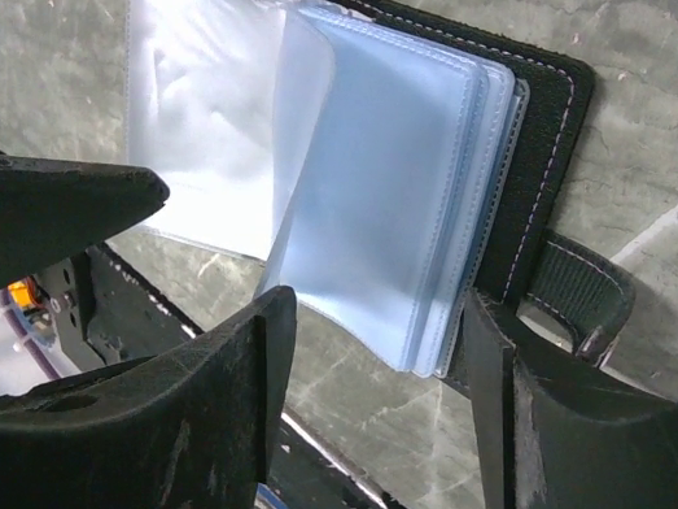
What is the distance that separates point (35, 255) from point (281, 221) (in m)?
0.07

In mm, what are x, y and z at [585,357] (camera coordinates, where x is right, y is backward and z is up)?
(63, -139, -26)

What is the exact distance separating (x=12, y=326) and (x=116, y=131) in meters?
0.28

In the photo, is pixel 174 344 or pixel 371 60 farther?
pixel 174 344

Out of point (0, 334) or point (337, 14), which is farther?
point (0, 334)

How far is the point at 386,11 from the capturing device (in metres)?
0.14

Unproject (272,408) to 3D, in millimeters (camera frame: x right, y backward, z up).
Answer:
(-15, -133, -35)

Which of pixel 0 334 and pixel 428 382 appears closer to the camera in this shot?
pixel 428 382

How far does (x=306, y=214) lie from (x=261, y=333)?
2.40 inches

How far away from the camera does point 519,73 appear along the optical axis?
0.12 m

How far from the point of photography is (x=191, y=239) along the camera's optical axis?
21.6 cm

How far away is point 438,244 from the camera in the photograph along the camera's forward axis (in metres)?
0.15

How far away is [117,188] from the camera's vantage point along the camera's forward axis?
13.9 centimetres

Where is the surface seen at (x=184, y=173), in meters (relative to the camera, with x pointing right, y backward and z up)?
(-0.053, -0.203, 0.029)

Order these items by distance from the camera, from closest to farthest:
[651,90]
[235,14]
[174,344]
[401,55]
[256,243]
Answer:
[651,90] → [401,55] → [235,14] → [256,243] → [174,344]

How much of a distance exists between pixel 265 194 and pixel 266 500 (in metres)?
0.17

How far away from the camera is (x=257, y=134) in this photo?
7.13 inches

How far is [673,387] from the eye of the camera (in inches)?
5.04

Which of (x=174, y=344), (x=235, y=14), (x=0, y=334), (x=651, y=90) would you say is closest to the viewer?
(x=651, y=90)

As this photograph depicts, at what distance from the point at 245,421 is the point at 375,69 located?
0.288 ft

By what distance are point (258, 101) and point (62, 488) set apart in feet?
0.45

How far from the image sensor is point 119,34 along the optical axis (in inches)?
9.23

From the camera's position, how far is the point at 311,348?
22.4 centimetres
